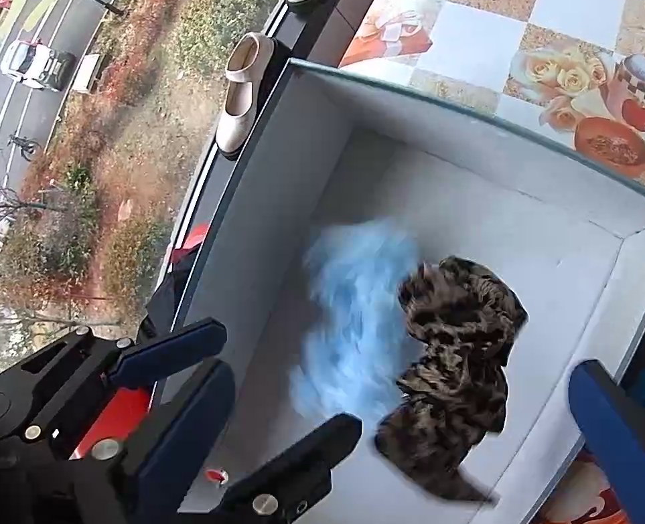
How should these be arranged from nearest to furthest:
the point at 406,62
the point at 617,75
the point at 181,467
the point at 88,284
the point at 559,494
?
the point at 181,467 → the point at 559,494 → the point at 617,75 → the point at 406,62 → the point at 88,284

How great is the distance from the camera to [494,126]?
157 millimetres

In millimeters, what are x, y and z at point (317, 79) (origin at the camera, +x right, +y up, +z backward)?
(-6, 96, -205)

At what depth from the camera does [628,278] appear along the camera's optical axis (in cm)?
16.5

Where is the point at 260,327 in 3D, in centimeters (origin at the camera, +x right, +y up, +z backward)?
(-4.6, -4.8, -30.2)

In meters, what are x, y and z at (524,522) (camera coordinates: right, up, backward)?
(0.080, -0.115, -0.136)

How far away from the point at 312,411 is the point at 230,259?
0.13 meters

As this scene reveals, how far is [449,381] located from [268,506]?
0.12 metres

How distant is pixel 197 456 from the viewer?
0.301 feet

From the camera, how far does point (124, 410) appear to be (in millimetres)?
557

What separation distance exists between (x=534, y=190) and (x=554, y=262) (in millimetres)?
46

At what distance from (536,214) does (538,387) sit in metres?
0.11

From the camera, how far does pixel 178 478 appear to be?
83 mm

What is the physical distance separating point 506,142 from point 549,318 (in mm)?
117

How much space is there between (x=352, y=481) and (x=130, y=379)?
0.19 meters

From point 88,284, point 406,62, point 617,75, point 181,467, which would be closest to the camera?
point 181,467

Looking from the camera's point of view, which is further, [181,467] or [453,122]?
[453,122]

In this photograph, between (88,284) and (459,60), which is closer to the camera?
(459,60)

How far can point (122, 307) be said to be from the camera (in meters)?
2.79

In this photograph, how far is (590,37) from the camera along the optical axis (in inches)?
8.26

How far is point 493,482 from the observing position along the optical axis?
22.7 centimetres

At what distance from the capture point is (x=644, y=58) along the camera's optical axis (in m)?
0.19
